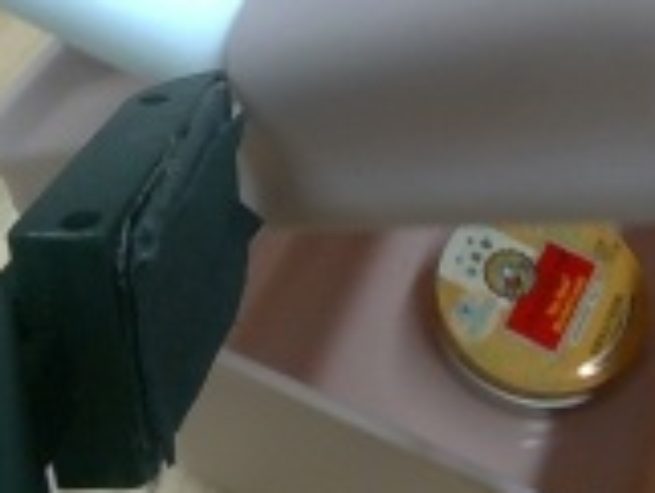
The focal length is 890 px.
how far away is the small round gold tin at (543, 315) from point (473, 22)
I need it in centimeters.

21.1 centimeters

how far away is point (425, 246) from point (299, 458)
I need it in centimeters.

11.7 centimeters

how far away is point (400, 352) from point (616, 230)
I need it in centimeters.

8.6 centimeters

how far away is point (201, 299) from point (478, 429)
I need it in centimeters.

20.8 centimeters

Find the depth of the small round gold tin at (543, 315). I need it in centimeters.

28.2 centimeters

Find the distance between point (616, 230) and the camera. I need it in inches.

11.9 inches

